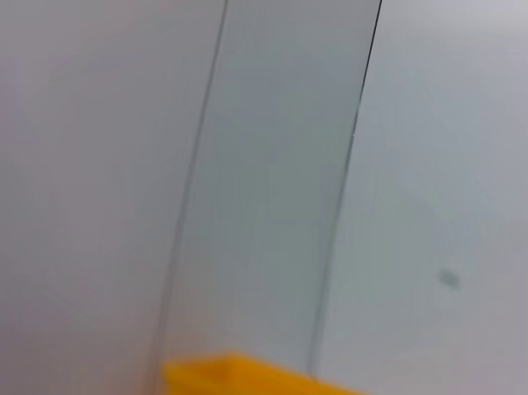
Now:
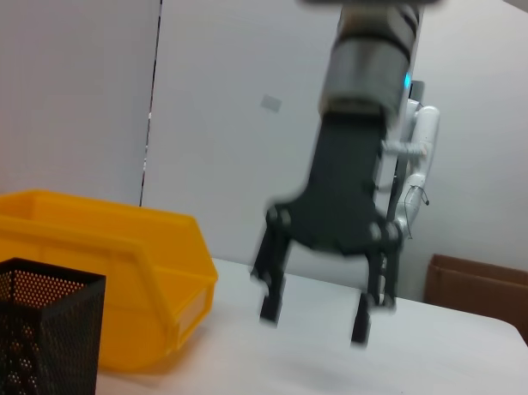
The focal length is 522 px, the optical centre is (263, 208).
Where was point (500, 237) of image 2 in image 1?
out of view
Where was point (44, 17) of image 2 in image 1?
[254, 194]
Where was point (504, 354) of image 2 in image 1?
out of view
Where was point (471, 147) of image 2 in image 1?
out of view
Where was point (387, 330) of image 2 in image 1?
out of view
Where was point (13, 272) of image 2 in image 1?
out of view
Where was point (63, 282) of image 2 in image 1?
out of view
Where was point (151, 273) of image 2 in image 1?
out of view
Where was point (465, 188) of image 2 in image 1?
out of view
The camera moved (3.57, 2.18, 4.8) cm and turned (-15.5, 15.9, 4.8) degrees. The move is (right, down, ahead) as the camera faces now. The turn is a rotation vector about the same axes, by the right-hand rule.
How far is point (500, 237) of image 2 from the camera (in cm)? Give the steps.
Same point in image 1: out of view, so can't triangulate
Estimated depth ≈ 271.6 cm
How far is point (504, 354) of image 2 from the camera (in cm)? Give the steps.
Same point in image 1: out of view, so can't triangulate
Estimated depth ≈ 61.1 cm
